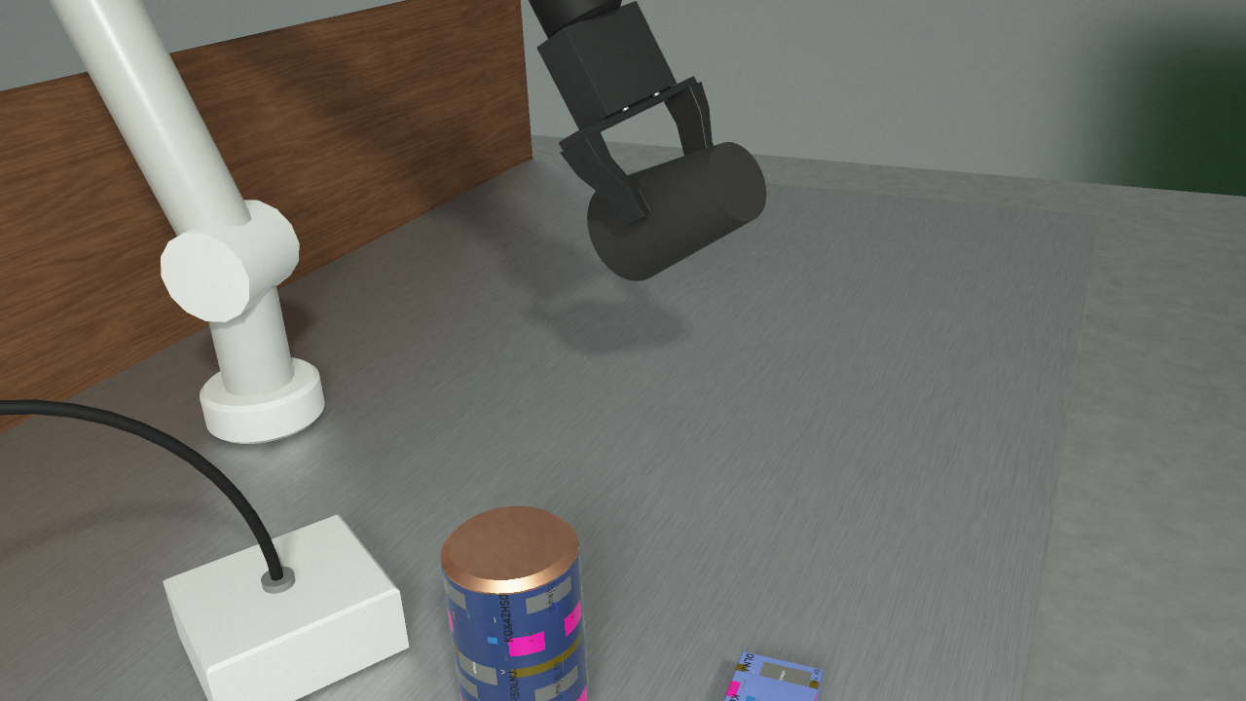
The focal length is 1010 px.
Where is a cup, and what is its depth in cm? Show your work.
Pixel: (679, 210)
Endpoints: (594, 248), (758, 166)
Size in pixels = sqrt((758 - 594)^2 + (248 - 166)^2) = 183 px
Actual size: about 12.7 cm
Distance = focal length * actual size / size in pixels = 1010 * 12.7 / 183 = 70.1 cm
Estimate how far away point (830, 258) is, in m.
1.129
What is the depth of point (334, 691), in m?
0.566
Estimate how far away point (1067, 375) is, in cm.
86.5
